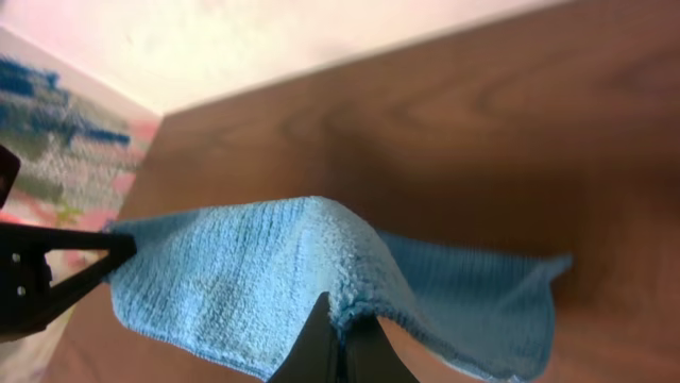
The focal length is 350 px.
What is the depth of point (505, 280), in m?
0.256
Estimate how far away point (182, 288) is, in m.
0.222
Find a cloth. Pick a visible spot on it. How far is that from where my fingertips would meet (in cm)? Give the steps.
Where the fingertips would meet: at (336, 316), depth ≈ 9.5 cm
Cloth: at (227, 275), depth ≈ 21.0 cm
Ahead = object depth - fingertip depth = 21.0 - 9.5 = 11.5 cm
Right of the fingertips ≈ -6.6 cm
Down from the fingertips ≈ 1.7 cm
Straight-line distance = √(ahead² + right² + down²) = √(11.5² + (-6.6)² + 1.7²) = 13.4 cm
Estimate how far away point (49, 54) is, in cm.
85.8
